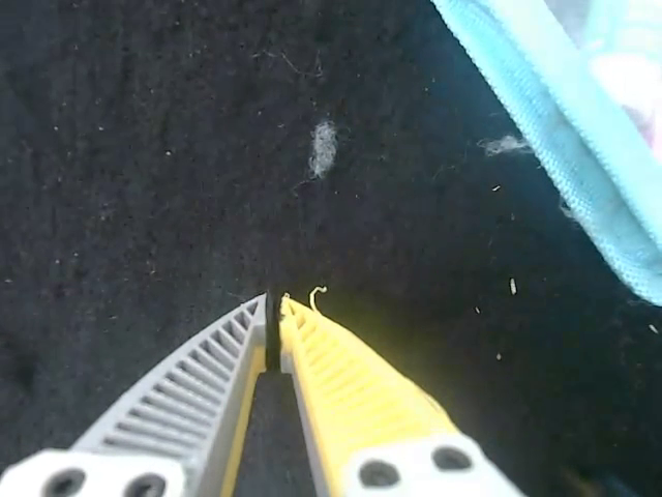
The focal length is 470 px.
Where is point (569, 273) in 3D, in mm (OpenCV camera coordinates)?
(71, 9, 135)

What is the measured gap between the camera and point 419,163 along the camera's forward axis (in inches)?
5.73

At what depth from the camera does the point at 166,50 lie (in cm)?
15.5

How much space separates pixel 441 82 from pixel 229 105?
0.07 metres

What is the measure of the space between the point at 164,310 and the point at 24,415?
5.8 centimetres

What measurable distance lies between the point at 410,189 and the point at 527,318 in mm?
49

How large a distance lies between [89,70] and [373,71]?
94mm

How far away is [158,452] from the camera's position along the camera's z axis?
0.08m

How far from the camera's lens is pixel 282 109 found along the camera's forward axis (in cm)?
15.0

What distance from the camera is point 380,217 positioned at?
0.453ft

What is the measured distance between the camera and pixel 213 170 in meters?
0.15

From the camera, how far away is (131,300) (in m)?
0.15

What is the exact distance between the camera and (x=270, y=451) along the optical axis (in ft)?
0.46

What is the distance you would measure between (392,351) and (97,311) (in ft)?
0.31

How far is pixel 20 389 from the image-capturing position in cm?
15.0

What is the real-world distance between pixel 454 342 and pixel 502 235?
35mm

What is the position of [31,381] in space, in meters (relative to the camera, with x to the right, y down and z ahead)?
(-0.091, 0.044, 0.150)

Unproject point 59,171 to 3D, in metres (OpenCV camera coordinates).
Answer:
(-0.086, -0.023, 0.155)
